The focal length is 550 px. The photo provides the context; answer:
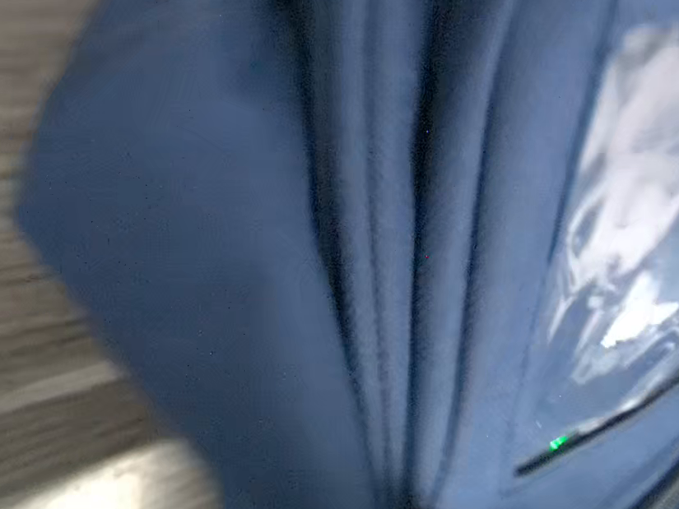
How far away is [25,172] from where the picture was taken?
0.07 meters

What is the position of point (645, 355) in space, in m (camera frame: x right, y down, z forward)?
(0.064, 0.020, 0.116)

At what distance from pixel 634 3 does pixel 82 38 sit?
0.07 meters

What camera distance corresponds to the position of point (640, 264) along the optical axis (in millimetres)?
98

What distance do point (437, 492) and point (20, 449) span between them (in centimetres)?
7.0

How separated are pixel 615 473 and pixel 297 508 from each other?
8.8cm

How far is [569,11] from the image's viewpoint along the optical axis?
6.7 cm

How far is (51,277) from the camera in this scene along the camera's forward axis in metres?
0.08

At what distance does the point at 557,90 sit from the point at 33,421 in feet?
0.29

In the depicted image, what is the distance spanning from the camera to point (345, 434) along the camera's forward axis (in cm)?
8.3

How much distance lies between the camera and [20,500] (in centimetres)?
9.0

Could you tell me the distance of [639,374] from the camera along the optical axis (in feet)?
0.39

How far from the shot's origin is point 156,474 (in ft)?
0.34

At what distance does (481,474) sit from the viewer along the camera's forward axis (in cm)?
10.6

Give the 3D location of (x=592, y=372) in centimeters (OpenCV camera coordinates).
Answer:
(5.0, 2.1, 10.9)

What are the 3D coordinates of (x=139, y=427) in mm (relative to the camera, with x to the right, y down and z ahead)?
(-35, 28, 99)
